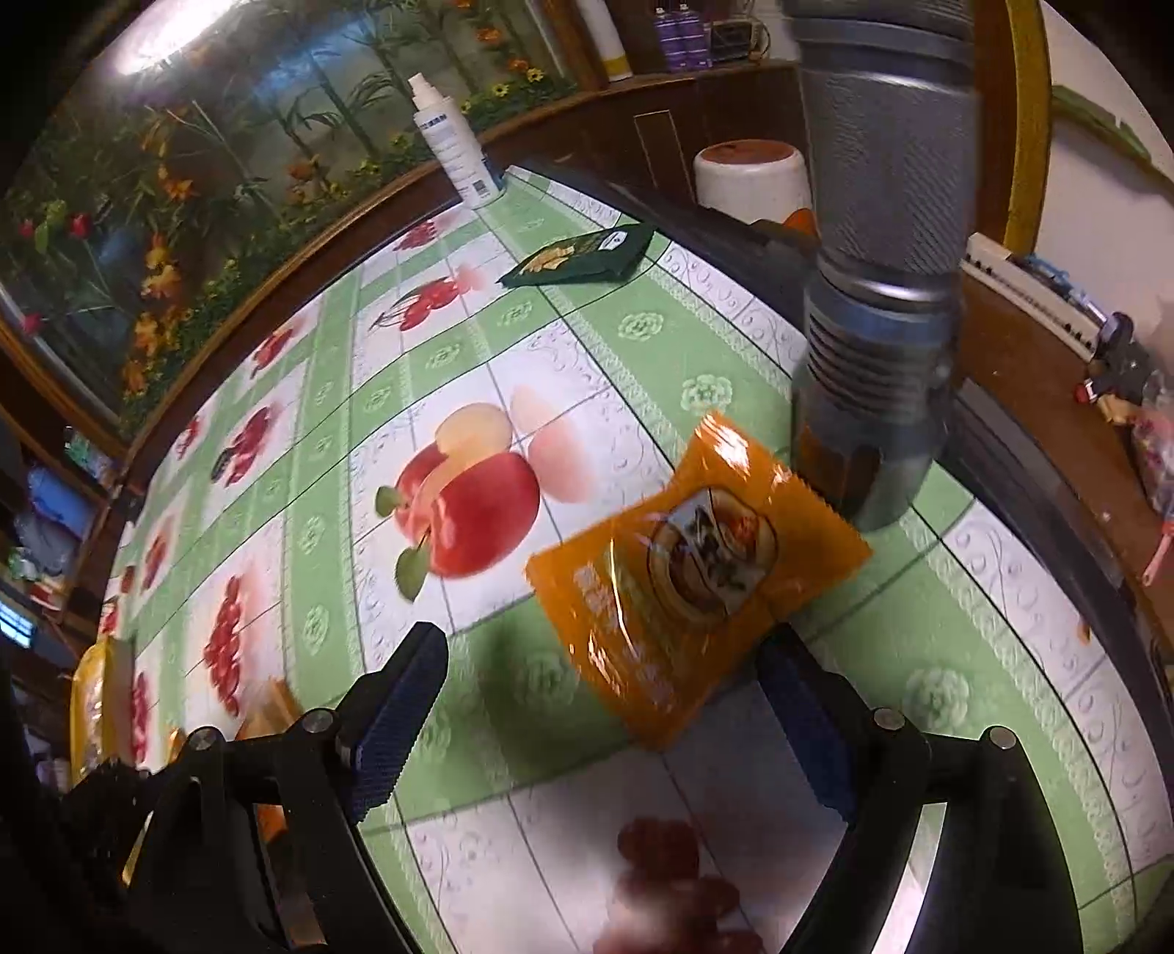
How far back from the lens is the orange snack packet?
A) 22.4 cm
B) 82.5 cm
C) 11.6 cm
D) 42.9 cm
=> C
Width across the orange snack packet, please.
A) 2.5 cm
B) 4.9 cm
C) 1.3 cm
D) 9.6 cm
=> B
